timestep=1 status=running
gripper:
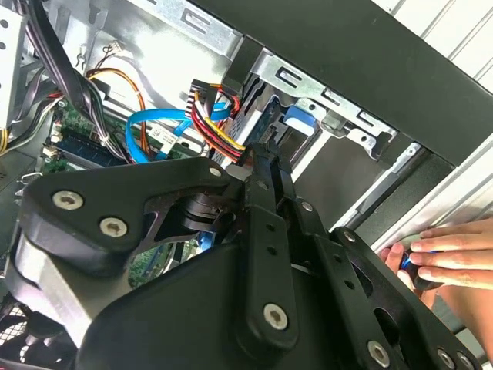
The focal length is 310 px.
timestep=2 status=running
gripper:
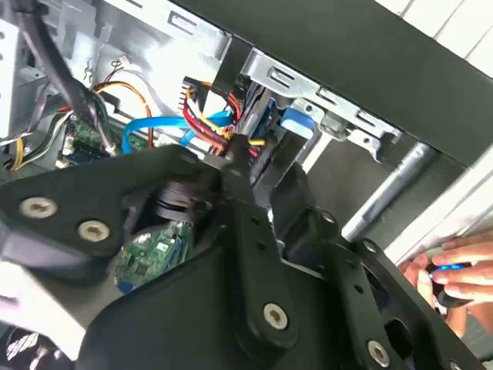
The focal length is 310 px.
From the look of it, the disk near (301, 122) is 153 mm from the camera.
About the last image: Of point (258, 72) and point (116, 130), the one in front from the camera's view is point (258, 72).
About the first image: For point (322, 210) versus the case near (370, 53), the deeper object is point (322, 210).
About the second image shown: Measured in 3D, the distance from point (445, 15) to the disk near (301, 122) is 223 mm.
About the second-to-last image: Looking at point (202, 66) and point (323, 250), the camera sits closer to point (323, 250).
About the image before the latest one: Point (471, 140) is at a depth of 153 mm.
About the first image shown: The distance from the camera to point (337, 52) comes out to 131 mm.
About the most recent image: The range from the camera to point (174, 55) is 289 mm.
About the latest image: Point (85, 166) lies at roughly 81 mm from the camera.
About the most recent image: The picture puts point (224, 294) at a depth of 70 mm.
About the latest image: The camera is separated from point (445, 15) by 267 mm.
